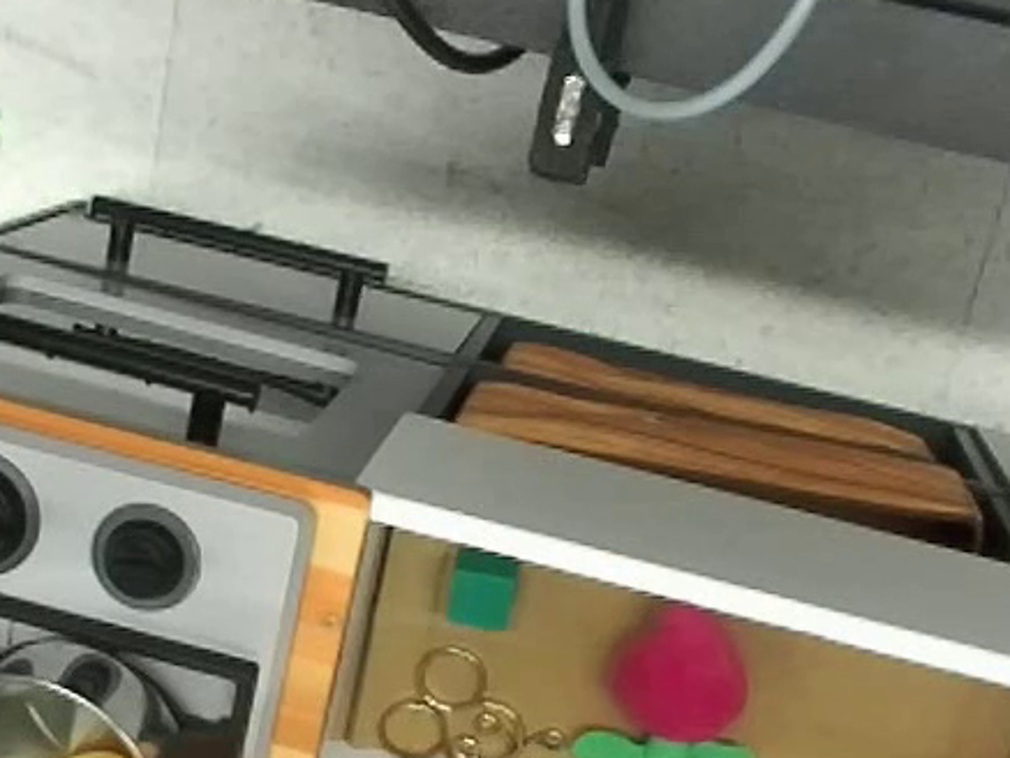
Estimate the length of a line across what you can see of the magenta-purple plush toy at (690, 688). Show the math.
Physical size ≈ 6.4 cm
Edge pixels: (638, 635), (729, 727)
Size in the image = √((729 − 638)² + (727 − 635)²) = 129 px
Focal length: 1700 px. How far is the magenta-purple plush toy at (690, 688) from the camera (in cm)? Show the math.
Distance from the camera = focal length × physical size / size in the image = 1700 × 6.4 / 129 = 84.3 cm
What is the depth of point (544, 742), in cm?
86.5
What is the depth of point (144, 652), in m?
0.811
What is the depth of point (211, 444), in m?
0.817
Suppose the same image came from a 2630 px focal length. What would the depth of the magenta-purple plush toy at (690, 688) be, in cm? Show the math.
Distance from the camera = focal length × physical size / size in the image = 2630 × 6.4 / 129 = 130.5 cm
